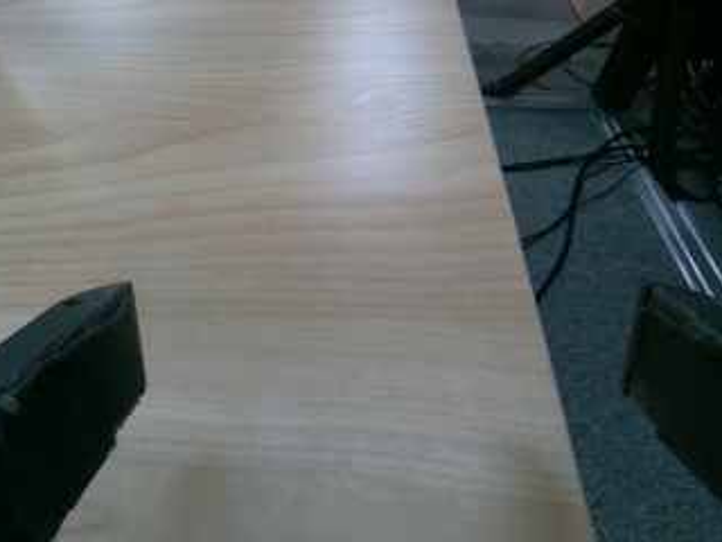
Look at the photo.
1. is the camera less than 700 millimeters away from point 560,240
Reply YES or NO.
NO
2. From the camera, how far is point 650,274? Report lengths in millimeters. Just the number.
1038
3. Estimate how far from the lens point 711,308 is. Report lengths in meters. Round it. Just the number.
0.08
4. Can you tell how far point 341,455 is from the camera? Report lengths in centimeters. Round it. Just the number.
11
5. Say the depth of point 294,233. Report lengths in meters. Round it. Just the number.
0.15
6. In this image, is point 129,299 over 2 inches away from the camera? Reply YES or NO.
YES
